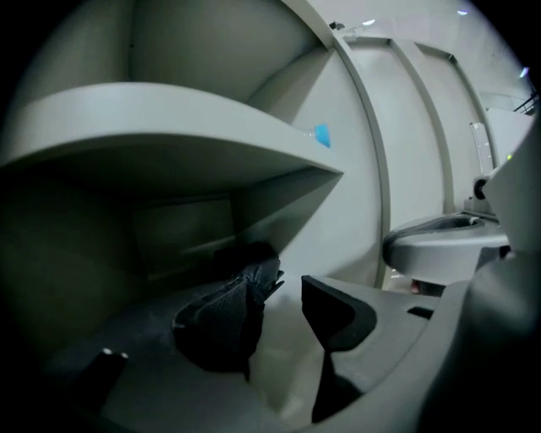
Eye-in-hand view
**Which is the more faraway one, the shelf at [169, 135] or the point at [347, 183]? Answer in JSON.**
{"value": "point at [347, 183]"}

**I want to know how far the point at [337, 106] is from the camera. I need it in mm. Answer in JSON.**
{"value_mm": 138}

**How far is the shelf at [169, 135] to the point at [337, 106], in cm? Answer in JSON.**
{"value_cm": 21.4}

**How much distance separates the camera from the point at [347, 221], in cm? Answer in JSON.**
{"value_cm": 16.7}

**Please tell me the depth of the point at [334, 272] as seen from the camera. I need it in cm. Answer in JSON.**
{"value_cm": 19.0}

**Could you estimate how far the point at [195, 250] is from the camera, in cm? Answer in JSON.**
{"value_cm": 34.1}

